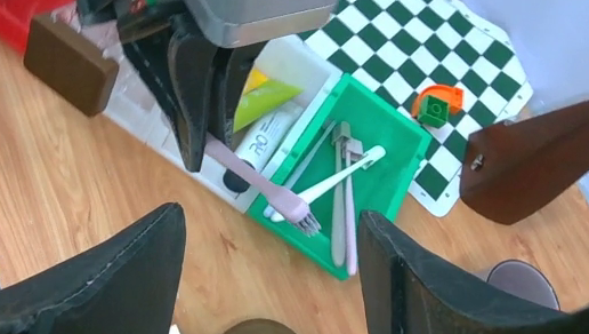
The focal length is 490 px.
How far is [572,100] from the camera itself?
69.5 cm

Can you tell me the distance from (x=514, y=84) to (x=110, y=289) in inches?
29.37

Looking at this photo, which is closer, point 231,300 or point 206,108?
point 206,108

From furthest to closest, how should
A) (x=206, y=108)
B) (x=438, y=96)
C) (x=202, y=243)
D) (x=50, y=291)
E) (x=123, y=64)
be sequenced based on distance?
(x=438, y=96) → (x=202, y=243) → (x=123, y=64) → (x=206, y=108) → (x=50, y=291)

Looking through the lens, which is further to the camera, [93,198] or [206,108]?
[93,198]

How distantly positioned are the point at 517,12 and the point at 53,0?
0.632 meters

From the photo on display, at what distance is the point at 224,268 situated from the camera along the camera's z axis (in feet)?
1.605

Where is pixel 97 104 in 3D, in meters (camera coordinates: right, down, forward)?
(-0.170, -0.054, 0.418)

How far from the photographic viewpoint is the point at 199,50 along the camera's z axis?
19.1cm

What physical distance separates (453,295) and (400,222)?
50.8cm

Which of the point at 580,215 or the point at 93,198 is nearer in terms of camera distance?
the point at 93,198

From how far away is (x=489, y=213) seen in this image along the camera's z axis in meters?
0.612

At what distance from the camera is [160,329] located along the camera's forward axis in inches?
4.80

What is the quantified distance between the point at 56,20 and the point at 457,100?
491 mm

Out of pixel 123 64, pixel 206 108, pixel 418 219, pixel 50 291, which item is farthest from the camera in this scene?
pixel 418 219

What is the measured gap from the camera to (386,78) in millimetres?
655

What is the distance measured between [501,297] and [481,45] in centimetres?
73.4

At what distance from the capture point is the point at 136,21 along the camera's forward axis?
0.616ft

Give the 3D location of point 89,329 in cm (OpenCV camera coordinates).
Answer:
(-3.3, 2.6, 7.8)

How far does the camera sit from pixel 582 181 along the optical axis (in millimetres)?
711

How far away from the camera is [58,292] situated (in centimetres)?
8.1

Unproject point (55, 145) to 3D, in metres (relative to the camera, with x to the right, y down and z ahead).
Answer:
(-0.238, -0.021, 0.481)

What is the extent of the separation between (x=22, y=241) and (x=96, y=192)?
77 mm
